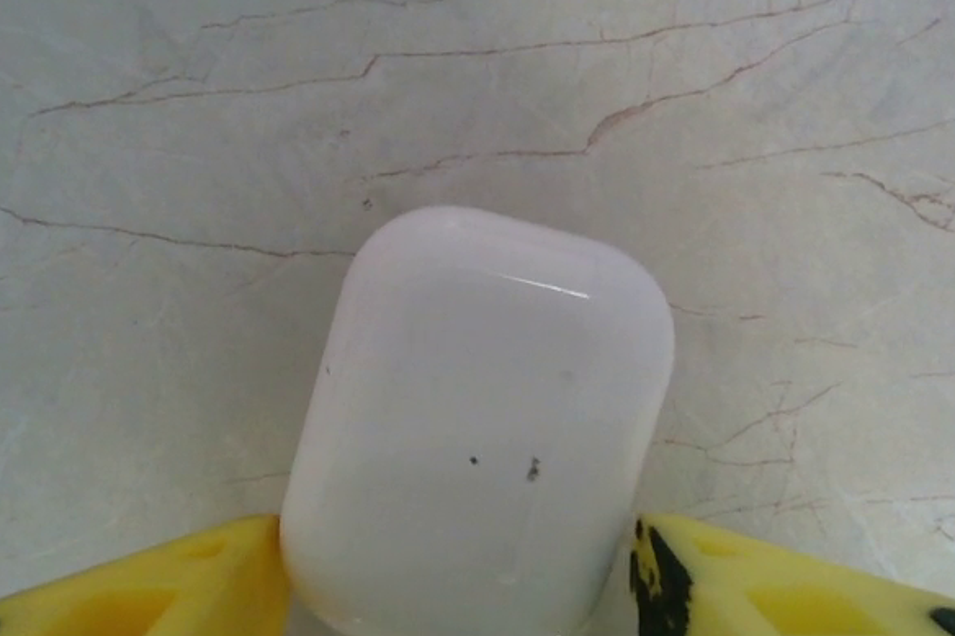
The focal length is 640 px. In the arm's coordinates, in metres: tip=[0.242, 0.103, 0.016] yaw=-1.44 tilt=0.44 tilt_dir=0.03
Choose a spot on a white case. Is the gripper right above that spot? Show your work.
White case: pixel (481, 435)
Spot straight below the gripper: (458, 548)
Gap right in the image ≈ 0.002 m
Gap up in the image ≈ 0.019 m
Image right, in the arm's axes = (cos(yaw), sin(yaw)) = (cos(-1.44), sin(-1.44)) = (0.130, -0.991)
Image up, in the arm's axes = (-sin(yaw), cos(yaw)) = (0.991, 0.130)
Move = gap right × image right + gap up × image up = 0.002 × (0.130, -0.991) + 0.019 × (0.991, 0.130) = (0.019, 0.000) m
Goal = tip + move = (0.242, 0.103) + (0.019, 0.000) = (0.261, 0.103) m
Distance to move = √(0.019² + 0.000²) = 0.019 m
Lined up (within 0.02 m)? 0.019 < 0.02, so yes
